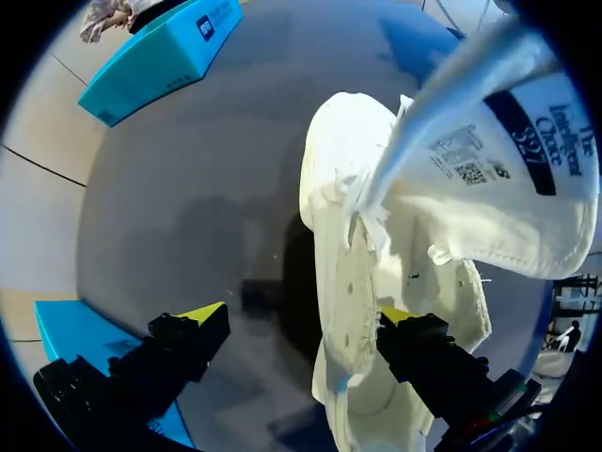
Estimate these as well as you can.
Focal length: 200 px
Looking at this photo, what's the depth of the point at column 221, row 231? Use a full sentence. The picture puts the point at column 221, row 231 at a depth of 183 millimeters.
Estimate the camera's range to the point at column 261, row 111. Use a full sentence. The range from the camera to the point at column 261, row 111 is 203 millimeters.
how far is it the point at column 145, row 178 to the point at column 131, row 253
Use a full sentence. Taking depth into account, the point at column 145, row 178 and the point at column 131, row 253 are 105 millimeters apart.
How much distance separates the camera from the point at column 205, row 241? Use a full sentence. Relative to the camera, the point at column 205, row 241 sits at a depth of 183 millimeters.
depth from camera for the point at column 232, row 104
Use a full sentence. Along the camera's viewing axis, the point at column 232, row 104 is 211 millimeters out.
